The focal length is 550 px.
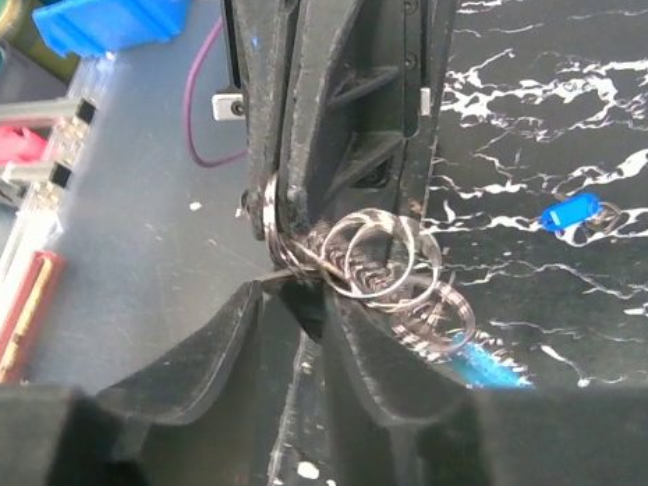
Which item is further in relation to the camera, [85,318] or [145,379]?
[85,318]

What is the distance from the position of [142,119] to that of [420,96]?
65.7cm

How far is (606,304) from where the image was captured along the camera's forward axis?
446 millimetres

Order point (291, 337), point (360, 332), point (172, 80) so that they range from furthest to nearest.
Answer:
1. point (172, 80)
2. point (291, 337)
3. point (360, 332)

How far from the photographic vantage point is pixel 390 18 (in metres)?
0.170

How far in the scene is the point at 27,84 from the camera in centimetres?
201.7

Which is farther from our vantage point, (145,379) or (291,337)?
(291,337)

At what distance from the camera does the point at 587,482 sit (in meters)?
0.031

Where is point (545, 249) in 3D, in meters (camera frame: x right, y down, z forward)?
(0.190, 0.006, 0.479)

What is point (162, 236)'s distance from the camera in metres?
0.666

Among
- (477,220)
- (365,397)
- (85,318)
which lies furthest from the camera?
(85,318)

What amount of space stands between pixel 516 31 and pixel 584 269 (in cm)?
26.2

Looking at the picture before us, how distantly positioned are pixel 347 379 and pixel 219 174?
1.978ft

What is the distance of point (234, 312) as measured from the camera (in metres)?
0.117

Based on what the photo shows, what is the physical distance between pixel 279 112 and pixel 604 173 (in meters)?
0.431

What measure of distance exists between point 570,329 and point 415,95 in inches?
13.20

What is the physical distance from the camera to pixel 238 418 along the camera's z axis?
69 millimetres

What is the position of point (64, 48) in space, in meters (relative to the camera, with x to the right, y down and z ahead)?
(-0.420, -0.316, 0.849)

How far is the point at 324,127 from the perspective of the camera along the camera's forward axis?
137 millimetres

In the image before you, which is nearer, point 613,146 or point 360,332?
point 360,332

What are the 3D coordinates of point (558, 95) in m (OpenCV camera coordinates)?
(0.222, -0.140, 0.522)

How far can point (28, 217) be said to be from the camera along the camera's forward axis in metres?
0.790

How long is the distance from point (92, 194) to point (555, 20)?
0.613 m
